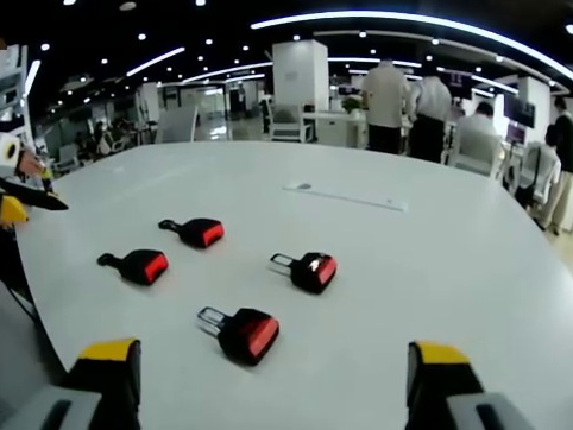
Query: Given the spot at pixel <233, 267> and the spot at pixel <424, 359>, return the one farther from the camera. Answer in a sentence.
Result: Out of the spot at pixel <233, 267> and the spot at pixel <424, 359>, the one further from the camera is the spot at pixel <233, 267>.
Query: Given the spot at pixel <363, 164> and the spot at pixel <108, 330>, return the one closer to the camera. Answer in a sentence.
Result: The nearer to the camera, of the spot at pixel <363, 164> and the spot at pixel <108, 330>, is the spot at pixel <108, 330>.
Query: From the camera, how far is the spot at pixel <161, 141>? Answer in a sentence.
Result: In camera coordinates, the spot at pixel <161, 141> has a depth of 167.7 centimeters.
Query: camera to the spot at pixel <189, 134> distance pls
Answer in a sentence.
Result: The distance from the camera to the spot at pixel <189, 134> is 155.0 centimeters.
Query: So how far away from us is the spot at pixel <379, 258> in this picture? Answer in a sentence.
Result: The spot at pixel <379, 258> is at a depth of 35.6 centimeters.
